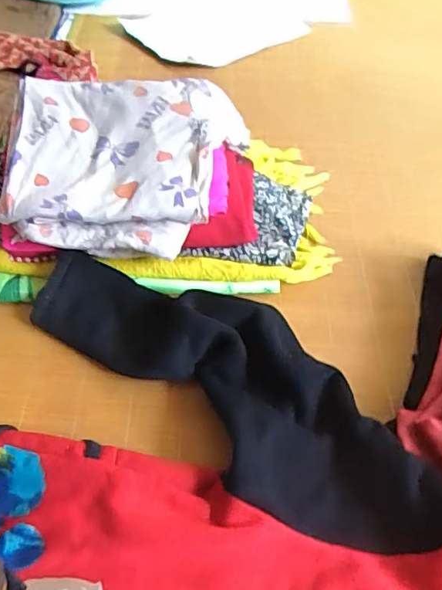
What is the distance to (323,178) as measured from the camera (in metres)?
0.784

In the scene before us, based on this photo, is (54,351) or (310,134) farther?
(310,134)

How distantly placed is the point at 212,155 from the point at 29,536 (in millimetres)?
425

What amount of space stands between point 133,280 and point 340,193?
34.9cm

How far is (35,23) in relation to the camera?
1022 mm

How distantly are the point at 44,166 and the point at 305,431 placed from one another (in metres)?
0.392

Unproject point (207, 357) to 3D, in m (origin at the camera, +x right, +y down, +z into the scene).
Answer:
(-0.018, 0.065, 0.530)

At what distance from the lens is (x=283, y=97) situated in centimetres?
90.6

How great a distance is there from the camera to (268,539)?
0.430 meters

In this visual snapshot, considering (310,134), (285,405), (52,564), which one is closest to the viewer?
(52,564)

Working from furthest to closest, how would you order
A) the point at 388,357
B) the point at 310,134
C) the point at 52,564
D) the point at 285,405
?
the point at 310,134 > the point at 388,357 > the point at 285,405 > the point at 52,564

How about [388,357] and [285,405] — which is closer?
[285,405]

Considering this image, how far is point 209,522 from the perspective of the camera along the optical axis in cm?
43.0

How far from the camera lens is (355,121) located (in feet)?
2.893

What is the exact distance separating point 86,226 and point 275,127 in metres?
0.425

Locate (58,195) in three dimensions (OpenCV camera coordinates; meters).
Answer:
(-0.177, -0.104, 0.541)

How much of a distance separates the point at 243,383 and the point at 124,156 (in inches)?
11.14

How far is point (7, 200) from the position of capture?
0.538 meters

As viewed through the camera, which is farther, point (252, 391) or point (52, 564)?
point (252, 391)

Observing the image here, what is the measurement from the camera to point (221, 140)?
1.997 feet

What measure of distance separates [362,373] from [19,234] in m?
0.404

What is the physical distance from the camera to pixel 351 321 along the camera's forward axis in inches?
24.98

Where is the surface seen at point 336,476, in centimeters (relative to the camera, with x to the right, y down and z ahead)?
(10.4, 17.0, 48.2)
